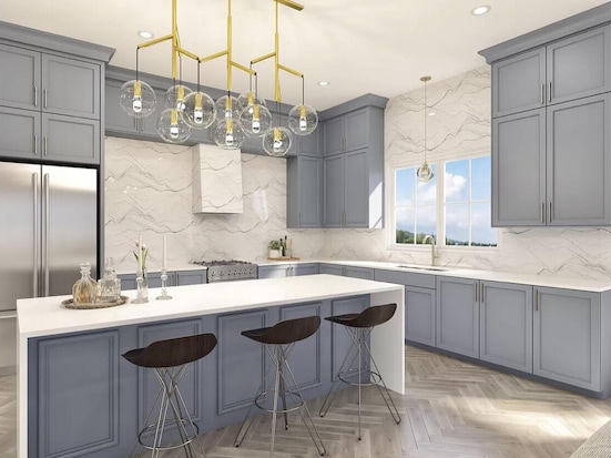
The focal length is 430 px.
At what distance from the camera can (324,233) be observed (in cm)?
688

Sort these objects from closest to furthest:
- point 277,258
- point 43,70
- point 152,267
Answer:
point 43,70
point 152,267
point 277,258

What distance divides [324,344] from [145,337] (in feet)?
4.66

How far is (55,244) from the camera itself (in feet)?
12.4

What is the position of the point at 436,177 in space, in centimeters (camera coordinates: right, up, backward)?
(158, 62, -530)

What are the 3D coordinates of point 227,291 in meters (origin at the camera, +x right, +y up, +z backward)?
(-0.55, -0.44, -3.02)

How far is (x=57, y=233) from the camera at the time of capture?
3791mm

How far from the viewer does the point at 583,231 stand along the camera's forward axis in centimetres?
398

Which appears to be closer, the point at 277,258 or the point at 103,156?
the point at 103,156

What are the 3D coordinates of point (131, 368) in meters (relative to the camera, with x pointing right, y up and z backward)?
(-1.00, -0.80, -2.43)

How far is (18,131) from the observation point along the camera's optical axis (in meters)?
3.66

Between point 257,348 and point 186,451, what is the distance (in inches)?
31.1

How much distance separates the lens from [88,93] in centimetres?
397

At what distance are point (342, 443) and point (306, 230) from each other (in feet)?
13.8

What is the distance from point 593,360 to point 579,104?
206 cm

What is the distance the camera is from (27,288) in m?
3.68

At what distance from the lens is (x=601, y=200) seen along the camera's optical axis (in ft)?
11.7

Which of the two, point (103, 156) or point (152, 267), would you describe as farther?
point (152, 267)

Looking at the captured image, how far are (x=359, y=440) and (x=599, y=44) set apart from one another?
3.56 meters

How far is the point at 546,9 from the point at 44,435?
4.45 metres

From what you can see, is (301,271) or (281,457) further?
(301,271)

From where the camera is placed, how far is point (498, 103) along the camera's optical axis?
4241 mm

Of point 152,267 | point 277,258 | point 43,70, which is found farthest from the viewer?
point 277,258
